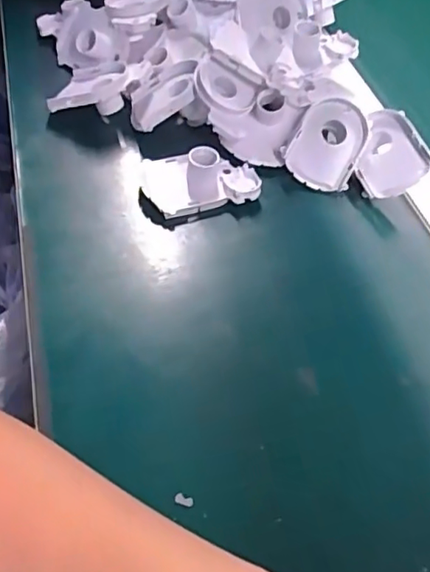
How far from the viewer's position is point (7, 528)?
0.269m

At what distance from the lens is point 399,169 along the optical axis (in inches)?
20.52

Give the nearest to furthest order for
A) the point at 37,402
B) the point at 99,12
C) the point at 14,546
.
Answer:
the point at 14,546, the point at 37,402, the point at 99,12

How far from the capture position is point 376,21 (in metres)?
1.220

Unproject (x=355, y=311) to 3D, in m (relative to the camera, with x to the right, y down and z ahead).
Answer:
(0.110, 0.019, 0.460)

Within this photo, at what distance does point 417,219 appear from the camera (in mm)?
515

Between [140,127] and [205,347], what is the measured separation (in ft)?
0.753

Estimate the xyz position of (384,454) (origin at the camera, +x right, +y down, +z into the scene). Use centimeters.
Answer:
(11.2, 11.1, 39.7)

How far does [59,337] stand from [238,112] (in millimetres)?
265

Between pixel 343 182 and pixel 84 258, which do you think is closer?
pixel 84 258

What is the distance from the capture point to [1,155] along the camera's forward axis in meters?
0.789

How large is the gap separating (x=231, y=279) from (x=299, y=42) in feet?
0.851

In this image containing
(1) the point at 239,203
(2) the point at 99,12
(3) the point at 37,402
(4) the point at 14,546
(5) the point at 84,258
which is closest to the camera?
(4) the point at 14,546

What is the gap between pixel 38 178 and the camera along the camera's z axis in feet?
1.644

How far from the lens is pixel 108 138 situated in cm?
56.7

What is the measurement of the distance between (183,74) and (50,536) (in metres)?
0.426

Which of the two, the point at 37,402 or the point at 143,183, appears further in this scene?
the point at 143,183

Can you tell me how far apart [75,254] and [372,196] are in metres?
0.270

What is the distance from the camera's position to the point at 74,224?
0.468m

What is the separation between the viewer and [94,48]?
566mm

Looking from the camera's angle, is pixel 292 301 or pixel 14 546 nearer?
pixel 14 546

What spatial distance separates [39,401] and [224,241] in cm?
19.5

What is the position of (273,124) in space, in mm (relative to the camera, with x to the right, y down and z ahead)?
(55, -153, 541)
